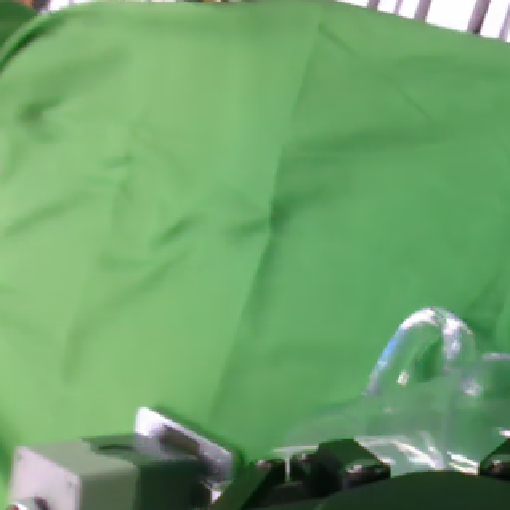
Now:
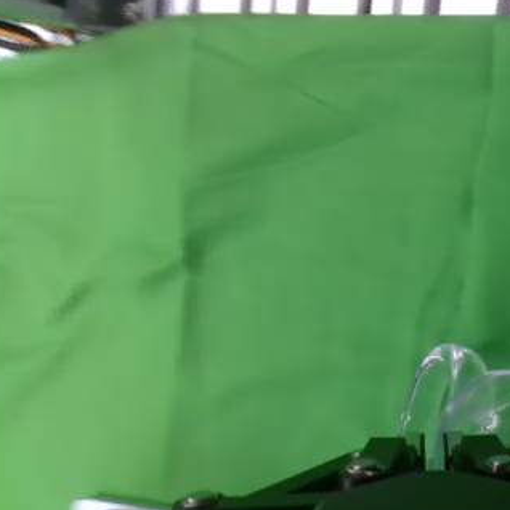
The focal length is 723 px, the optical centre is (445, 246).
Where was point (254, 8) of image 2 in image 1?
[379, 6]
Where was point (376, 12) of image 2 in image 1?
[484, 33]
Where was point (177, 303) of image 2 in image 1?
[256, 256]
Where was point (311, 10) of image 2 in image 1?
[428, 19]
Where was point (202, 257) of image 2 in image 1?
[285, 219]
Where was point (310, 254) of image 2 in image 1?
[376, 242]
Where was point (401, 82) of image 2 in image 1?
[491, 104]
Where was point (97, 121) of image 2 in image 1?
[226, 76]
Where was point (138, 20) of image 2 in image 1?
out of view
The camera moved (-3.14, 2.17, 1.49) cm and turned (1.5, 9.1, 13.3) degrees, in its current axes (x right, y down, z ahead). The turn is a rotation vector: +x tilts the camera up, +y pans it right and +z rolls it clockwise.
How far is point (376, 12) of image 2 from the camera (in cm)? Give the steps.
In image 1: (484, 33)
Lens distortion: small
Corrected for the turn = (484, 33) rotated by (-1.5, -9.1, -13.3) degrees = (322, 61)
Shift in x = 322 - 376 = -54 px
Pixels from centre = 322 - 445 = -123 px
Depth = (focal length * move right - pixels from centre * move ahead) / shift = (723 * (-3.14) - (-123) * 1.49) / (-54) = (-2270.22 - (-183.27)) / (-54) = -2086.95 / (-54) = 38.6 cm
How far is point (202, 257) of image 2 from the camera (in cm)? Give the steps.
In image 1: (285, 219)
Lens distortion: small
Corrected for the turn = (285, 219) rotated by (-1.5, -9.1, -13.3) degrees = (160, 290)
Shift in x = 160 - 202 = -42 px
Pixels from centre = 160 - 445 = -285 px
Depth = (focal length * move right - pixels from centre * move ahead) / shift = (723 * (-3.14) - (-285) * 1.49) / (-42) = (-2270.22 - (-424.65)) / (-42) = -1845.57 / (-42) = 43.9 cm
